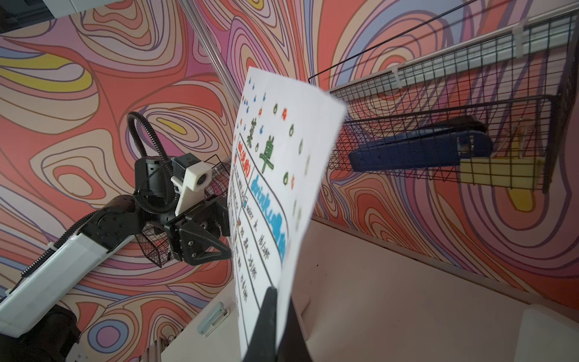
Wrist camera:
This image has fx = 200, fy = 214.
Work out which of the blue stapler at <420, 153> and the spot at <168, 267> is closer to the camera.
the blue stapler at <420, 153>
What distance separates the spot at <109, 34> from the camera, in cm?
62 cm
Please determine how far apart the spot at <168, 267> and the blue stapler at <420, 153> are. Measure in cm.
86 cm
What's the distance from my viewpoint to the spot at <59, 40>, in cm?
57 cm
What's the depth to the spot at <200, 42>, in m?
0.76 m
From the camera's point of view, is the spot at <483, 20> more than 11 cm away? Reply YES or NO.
YES
